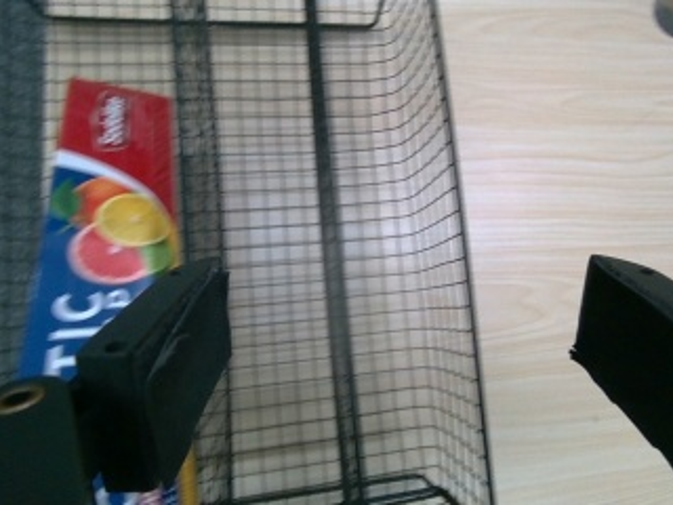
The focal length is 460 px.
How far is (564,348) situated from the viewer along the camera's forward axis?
1.185 feet

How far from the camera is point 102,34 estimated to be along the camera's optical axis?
1.133 feet

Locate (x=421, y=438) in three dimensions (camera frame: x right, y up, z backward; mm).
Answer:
(63, -138, -335)

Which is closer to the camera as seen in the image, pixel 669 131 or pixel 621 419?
pixel 621 419

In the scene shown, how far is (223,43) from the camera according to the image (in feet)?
1.173

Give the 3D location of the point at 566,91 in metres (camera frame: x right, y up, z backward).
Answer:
(0.205, 0.143, -0.394)

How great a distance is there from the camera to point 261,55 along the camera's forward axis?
0.361m

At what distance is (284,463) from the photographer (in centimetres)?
32.4

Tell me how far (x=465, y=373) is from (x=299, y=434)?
133 millimetres

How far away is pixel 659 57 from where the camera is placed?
16.31 inches

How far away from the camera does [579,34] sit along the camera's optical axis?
0.404 metres

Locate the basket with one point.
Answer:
[333,261]

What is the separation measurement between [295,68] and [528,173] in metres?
0.211

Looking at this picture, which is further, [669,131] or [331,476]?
[669,131]

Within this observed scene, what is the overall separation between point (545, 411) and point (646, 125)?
0.899 ft

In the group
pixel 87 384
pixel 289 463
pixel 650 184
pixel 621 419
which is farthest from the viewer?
pixel 650 184

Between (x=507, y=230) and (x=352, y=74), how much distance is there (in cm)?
17.9

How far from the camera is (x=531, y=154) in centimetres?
38.1
